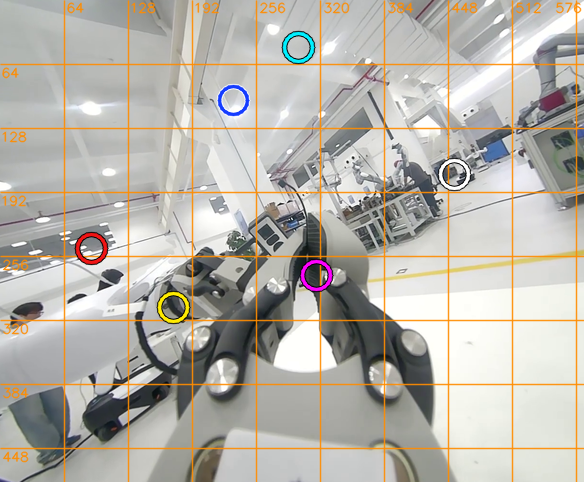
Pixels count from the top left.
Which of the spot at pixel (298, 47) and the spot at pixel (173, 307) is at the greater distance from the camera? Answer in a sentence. The spot at pixel (298, 47), it's more distant.
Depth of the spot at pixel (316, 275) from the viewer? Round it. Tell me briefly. Around 0.1 meters.
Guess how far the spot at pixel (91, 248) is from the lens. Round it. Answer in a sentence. Its depth is about 5.7 meters.
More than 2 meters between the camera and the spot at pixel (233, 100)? Yes.
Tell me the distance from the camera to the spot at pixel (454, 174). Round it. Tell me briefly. Roughly 5.5 meters from the viewpoint.
